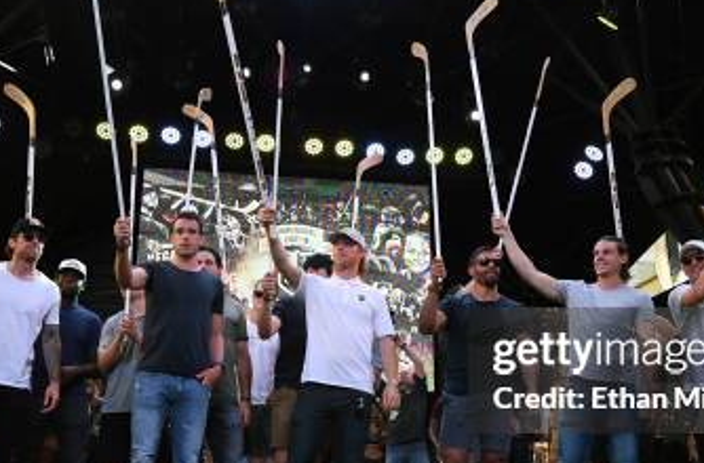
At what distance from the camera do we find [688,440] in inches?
245

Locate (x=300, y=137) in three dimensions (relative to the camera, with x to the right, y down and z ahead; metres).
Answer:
(-0.72, -1.31, 13.12)

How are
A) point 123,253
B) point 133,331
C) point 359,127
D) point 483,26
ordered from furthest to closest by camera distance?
1. point 359,127
2. point 483,26
3. point 133,331
4. point 123,253

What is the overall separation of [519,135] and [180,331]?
9.31 meters

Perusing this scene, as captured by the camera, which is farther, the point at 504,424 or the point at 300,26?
the point at 300,26

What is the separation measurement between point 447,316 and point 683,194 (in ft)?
18.0

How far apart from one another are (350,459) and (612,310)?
152cm

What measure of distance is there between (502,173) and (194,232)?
30.3ft

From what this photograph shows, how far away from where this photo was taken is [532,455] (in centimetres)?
902

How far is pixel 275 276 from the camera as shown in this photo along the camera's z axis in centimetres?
537

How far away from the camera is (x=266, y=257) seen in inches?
459

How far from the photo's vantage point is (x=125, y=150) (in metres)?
13.3

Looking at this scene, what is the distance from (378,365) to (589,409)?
77.7 inches

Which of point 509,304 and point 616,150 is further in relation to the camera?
point 616,150

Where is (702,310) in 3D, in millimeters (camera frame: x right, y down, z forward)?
(1875, 422, 5009)

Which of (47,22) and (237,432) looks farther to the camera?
(47,22)

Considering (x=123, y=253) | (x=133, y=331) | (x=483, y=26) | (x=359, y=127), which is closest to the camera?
(x=123, y=253)

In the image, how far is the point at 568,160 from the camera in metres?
13.1

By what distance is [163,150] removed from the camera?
12.9 meters

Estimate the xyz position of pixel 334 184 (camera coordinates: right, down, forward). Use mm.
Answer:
(-245, -651, 12842)

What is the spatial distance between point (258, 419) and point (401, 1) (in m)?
6.22

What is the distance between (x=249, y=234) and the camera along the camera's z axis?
1174 cm

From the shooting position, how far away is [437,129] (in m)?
13.2
